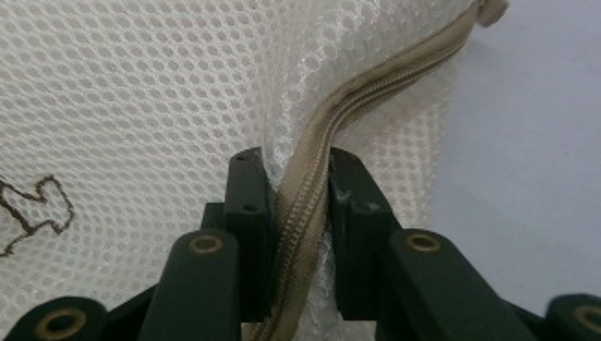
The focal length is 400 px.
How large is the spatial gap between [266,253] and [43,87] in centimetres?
11.2

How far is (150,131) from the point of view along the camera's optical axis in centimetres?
14.1

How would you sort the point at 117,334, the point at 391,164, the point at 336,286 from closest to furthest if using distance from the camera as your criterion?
the point at 117,334
the point at 336,286
the point at 391,164

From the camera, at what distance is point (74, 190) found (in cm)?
14.3

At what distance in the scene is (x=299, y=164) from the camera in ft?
0.314

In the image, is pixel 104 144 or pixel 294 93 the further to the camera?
pixel 104 144

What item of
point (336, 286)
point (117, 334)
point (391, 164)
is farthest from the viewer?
point (391, 164)

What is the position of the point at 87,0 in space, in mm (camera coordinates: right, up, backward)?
(-75, 59, -134)

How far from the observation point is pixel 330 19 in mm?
96

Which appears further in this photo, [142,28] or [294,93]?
[142,28]

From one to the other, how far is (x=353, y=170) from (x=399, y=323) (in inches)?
1.39

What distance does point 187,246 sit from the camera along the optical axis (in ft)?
0.230

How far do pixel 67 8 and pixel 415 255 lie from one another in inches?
5.43

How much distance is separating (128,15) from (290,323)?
117 millimetres

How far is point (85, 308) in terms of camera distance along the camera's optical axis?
5.6cm

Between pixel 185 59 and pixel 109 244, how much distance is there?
71 millimetres

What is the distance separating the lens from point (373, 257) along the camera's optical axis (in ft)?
0.260

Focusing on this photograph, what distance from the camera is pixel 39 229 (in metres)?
0.139

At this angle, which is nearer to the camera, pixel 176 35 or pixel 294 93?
pixel 294 93

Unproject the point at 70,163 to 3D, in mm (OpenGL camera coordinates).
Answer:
(-86, 3, -143)

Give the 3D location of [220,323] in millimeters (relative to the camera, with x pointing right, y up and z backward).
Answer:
(-11, -21, -54)

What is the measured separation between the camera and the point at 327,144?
9.8 centimetres

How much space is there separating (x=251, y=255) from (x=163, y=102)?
85 mm
